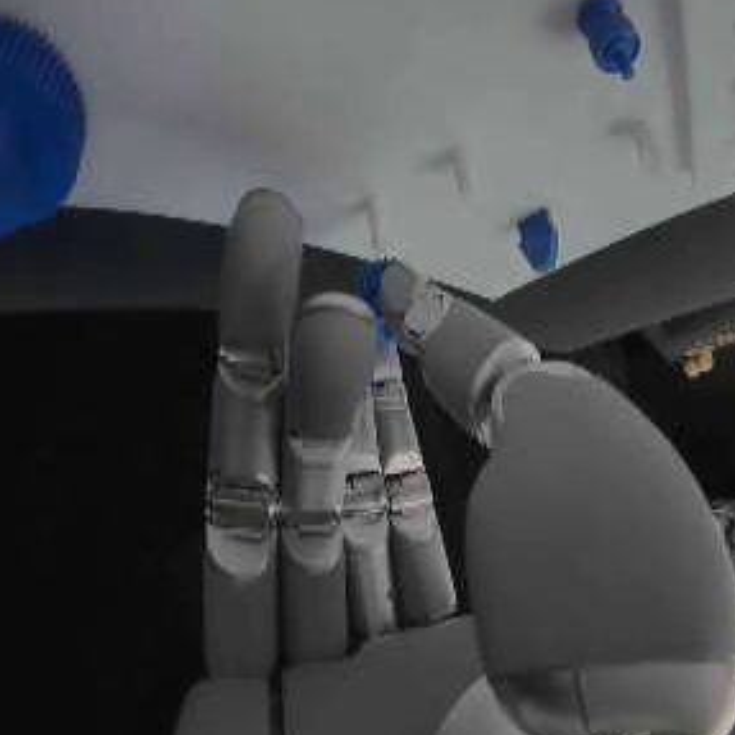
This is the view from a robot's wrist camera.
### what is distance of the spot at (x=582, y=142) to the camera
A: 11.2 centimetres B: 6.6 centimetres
A: 11.2 centimetres

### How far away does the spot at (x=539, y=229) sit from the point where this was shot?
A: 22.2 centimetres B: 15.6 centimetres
B: 15.6 centimetres

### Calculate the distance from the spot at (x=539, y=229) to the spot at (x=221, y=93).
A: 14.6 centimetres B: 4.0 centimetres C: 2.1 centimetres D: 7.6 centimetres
A: 14.6 centimetres

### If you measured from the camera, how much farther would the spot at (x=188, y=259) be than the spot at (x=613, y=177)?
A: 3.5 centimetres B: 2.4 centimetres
A: 3.5 centimetres

